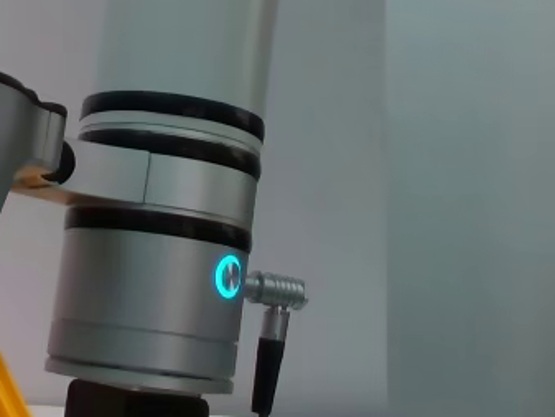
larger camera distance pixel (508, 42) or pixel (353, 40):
pixel (508, 42)
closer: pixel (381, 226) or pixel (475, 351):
pixel (381, 226)
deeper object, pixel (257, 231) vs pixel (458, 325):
pixel (458, 325)
